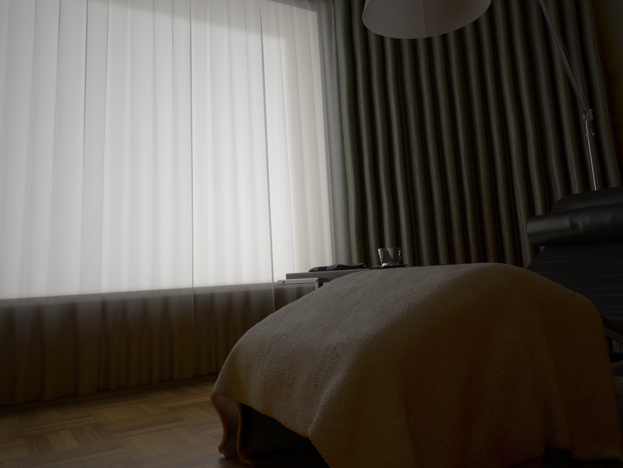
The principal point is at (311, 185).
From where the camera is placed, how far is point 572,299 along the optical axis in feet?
4.61

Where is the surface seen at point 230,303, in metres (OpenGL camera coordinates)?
(-0.43, -0.63, -2.87)

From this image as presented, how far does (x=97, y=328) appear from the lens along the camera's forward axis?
97.7 inches

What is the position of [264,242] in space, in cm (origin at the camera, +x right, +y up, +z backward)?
(-26, -32, -301)

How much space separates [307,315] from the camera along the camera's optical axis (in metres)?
1.42

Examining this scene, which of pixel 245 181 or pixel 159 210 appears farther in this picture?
pixel 245 181

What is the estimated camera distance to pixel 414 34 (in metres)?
2.14

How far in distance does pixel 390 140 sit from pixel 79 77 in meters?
1.79

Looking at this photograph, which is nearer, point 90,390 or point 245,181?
point 90,390

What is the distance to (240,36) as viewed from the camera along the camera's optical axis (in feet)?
10.4

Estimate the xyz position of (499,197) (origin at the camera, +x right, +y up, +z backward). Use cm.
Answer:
(109, -7, -313)

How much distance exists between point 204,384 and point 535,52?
8.57ft

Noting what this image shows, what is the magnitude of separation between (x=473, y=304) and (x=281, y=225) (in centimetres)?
199

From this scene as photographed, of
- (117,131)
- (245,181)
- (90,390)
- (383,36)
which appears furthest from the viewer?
(383,36)

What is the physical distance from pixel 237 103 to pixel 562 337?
221 centimetres

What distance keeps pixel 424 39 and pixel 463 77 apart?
339mm

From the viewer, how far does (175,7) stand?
9.76ft

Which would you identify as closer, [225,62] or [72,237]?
[72,237]

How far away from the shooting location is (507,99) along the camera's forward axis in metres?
3.17

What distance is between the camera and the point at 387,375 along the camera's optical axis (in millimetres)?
1052

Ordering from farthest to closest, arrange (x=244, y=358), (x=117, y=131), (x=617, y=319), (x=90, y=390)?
(x=117, y=131) → (x=90, y=390) → (x=617, y=319) → (x=244, y=358)

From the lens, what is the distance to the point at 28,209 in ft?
7.90

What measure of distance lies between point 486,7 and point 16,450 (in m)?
2.19
